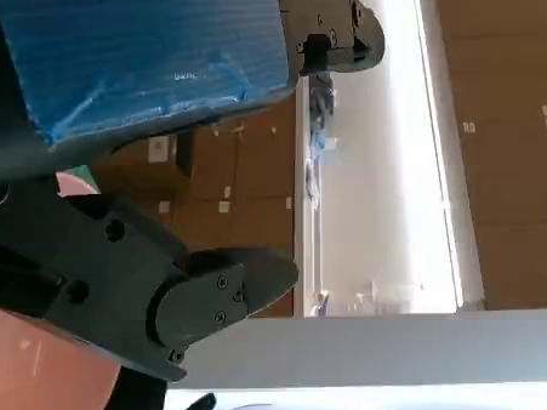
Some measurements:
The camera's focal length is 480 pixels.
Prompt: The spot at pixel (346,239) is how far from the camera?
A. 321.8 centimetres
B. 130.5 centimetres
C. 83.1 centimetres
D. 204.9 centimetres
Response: D

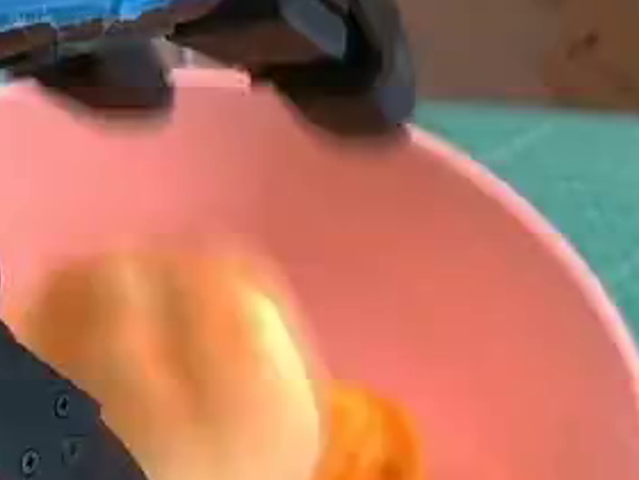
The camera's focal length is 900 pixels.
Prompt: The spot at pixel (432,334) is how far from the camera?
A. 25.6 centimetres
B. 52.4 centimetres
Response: A

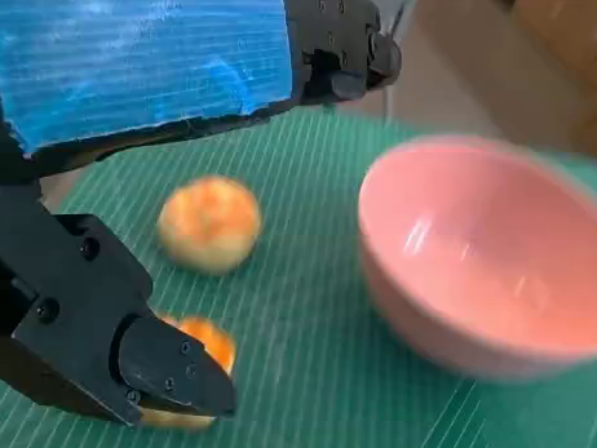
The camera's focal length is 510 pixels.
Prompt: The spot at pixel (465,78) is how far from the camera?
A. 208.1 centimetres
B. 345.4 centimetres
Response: A

